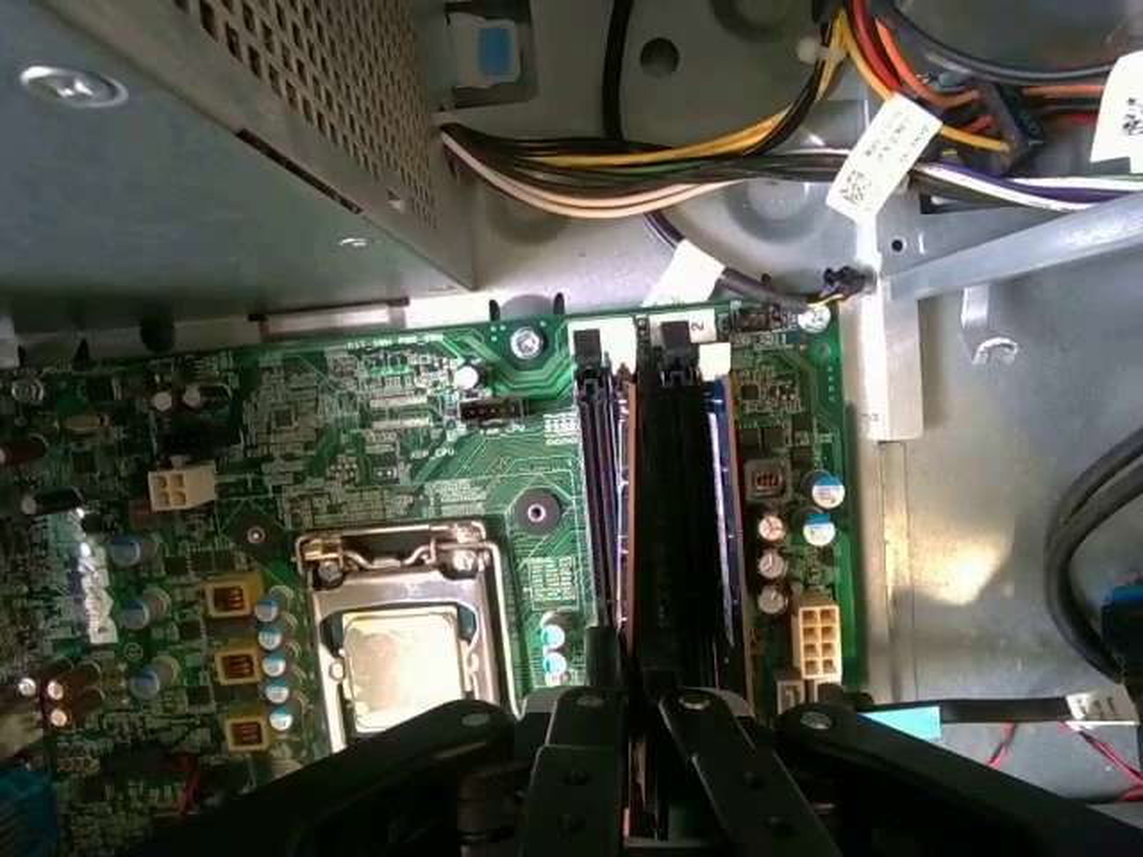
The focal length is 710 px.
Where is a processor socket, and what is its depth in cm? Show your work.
Pixel: (406, 599)
Endpoints: (317, 643), (505, 609)
Span in pixels = √((505 − 317)² + (643 − 609)²) = 191 px
Physical span ≈ 5.0 cm
Distance = focal length × physical span ÷ span in pixels = 710 × 5.0 ÷ 191 = 18.6 cm
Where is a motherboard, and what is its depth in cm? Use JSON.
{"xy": [279, 549], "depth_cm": 18.6}
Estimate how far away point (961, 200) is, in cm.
16.6
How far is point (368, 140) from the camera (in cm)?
10.4
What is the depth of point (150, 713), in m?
0.191
